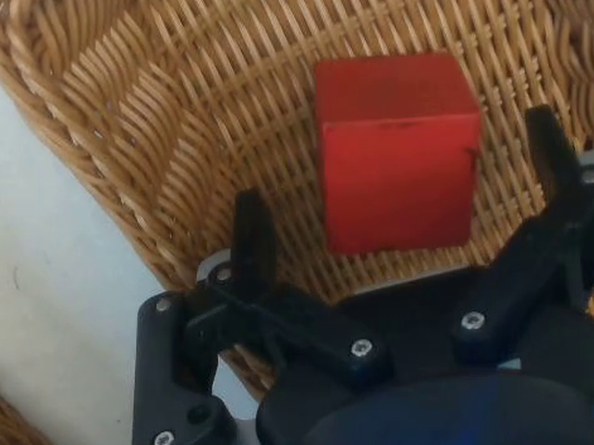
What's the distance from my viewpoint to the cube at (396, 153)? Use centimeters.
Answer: About 23.6 cm
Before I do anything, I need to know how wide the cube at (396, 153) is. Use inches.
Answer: About 1.9 in
